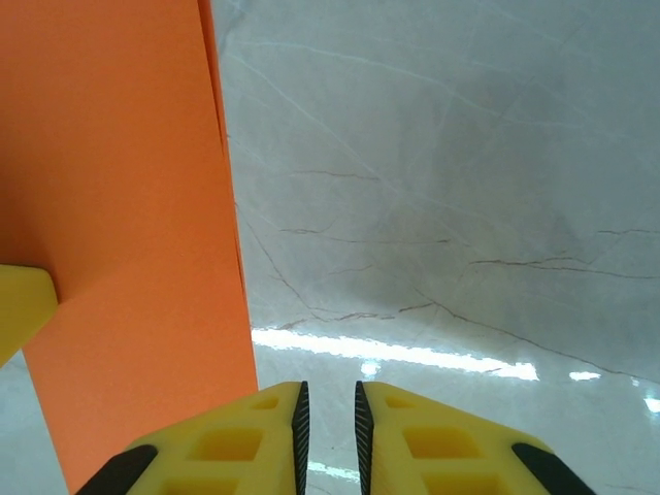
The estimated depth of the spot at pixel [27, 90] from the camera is 125 millimeters.
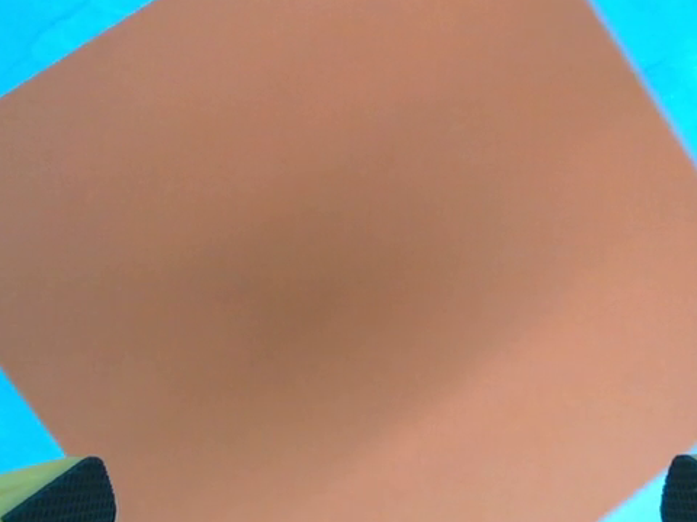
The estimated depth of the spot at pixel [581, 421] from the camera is 157 millimeters.
